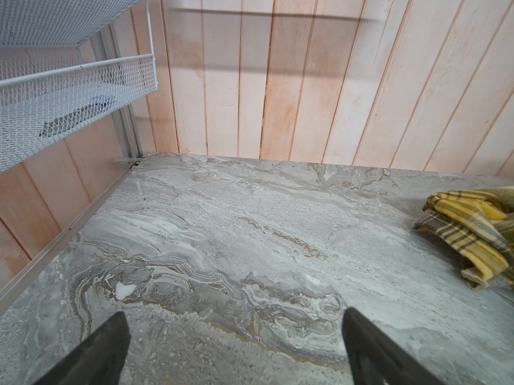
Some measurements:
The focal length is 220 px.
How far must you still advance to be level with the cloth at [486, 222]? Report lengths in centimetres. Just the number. 13.9
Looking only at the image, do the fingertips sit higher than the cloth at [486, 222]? no
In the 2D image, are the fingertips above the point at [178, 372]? yes
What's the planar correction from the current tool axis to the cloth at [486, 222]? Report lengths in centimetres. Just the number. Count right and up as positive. [28.3, -4.3]
